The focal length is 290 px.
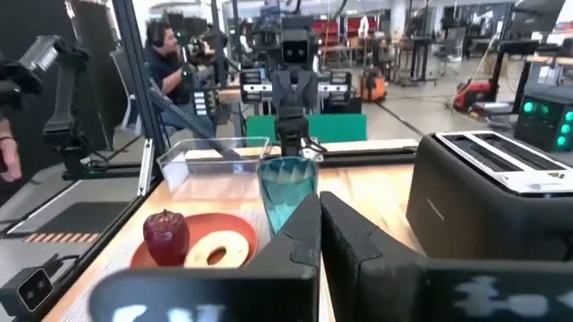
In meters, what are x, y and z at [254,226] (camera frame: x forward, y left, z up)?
(0.557, 0.059, -0.126)

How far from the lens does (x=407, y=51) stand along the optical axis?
524.7 centimetres

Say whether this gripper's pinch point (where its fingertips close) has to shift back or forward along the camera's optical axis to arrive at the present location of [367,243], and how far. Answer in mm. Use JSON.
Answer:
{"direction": "back", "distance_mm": 41}

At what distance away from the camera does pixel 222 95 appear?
2.163 meters

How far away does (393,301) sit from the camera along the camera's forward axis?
48mm

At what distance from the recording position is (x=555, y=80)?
10.219 ft

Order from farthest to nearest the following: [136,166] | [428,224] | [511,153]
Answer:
1. [136,166]
2. [428,224]
3. [511,153]

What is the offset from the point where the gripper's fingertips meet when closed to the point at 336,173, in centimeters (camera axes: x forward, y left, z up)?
(64.6, -12.0, -1.4)

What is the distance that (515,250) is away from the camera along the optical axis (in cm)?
29.1

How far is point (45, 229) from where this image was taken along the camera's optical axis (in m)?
2.231

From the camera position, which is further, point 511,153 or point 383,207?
point 383,207

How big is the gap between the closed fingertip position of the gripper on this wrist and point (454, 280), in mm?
75

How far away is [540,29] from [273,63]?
13.790 ft

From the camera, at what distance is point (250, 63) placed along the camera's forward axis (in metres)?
0.499

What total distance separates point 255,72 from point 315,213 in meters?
0.443

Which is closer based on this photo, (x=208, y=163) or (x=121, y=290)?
(x=121, y=290)

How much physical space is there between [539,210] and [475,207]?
0.057 metres

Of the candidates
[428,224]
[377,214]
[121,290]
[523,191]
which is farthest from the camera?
[377,214]

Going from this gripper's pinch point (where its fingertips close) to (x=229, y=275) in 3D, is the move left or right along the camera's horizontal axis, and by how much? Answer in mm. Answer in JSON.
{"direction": "left", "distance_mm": 17}

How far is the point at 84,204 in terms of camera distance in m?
2.552

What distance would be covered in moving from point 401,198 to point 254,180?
0.321m

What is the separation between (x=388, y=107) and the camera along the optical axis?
187.97 inches

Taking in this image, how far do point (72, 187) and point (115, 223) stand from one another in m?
2.887

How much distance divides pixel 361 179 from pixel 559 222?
1.475ft

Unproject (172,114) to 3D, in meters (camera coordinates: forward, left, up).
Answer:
(0.760, 0.297, 0.120)

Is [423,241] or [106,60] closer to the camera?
[423,241]

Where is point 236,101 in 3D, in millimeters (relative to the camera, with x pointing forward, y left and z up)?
(2149, 361, 436)
